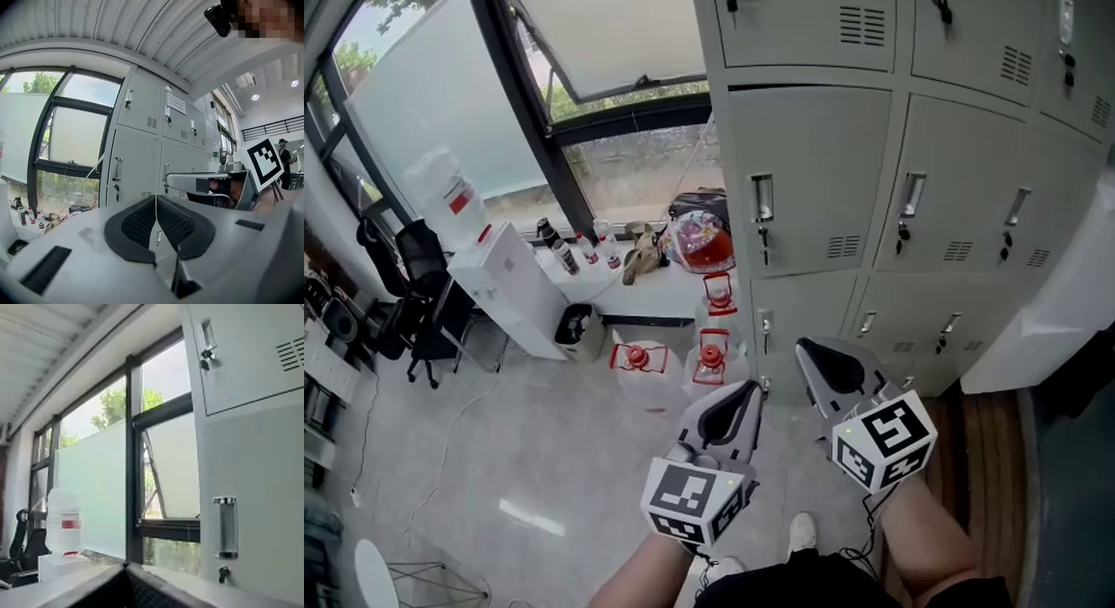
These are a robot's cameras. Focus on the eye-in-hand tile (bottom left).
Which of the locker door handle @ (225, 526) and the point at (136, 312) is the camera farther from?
point at (136, 312)
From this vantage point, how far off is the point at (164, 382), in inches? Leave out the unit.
64.3
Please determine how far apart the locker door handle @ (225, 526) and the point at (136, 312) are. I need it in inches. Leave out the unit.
66.0
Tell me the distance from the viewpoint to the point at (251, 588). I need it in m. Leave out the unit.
0.311
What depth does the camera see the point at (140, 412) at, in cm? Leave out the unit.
170.9
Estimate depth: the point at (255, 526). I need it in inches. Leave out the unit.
13.2
